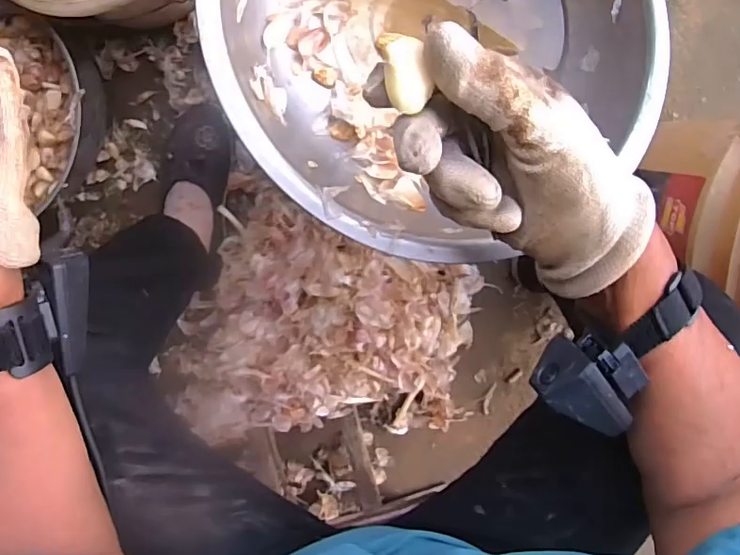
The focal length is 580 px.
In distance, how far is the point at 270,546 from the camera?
1.323 feet

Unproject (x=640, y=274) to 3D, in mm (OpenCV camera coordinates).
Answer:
(133, 3, 261)

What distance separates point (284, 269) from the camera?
2.147ft

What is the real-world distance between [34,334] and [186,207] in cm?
42.0

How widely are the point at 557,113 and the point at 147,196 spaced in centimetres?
59.6

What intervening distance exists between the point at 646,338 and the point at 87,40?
0.700 metres

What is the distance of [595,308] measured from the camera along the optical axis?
11.49 inches

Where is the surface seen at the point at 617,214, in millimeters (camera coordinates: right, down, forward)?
(113, -24, 244)

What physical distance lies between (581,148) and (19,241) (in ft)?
0.804

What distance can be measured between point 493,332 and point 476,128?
1.945ft

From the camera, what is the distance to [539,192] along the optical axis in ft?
0.790

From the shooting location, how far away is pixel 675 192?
0.564 m

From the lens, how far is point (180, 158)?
653 millimetres

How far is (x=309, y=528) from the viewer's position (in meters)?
0.445

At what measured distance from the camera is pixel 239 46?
13.06 inches

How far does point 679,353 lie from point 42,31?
2.302 feet

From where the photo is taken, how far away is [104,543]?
30.0 centimetres

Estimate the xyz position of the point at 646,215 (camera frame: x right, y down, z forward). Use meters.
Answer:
(0.133, -0.024, 0.250)
